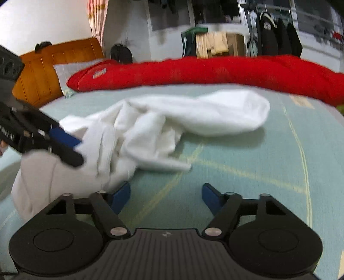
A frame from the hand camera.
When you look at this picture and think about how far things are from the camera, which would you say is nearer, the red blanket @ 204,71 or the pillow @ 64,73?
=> the red blanket
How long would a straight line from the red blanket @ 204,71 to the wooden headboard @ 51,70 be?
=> about 134.2 cm
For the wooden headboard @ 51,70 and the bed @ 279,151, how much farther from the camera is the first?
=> about 84.4 cm
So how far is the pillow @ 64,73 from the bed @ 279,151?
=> about 155.1 cm
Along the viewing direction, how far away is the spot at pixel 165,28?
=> about 201.0 cm
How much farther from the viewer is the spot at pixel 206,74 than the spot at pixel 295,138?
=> about 34.7 cm
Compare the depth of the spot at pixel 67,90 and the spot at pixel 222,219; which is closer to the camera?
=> the spot at pixel 222,219
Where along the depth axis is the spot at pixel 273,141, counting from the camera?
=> about 21.6 cm
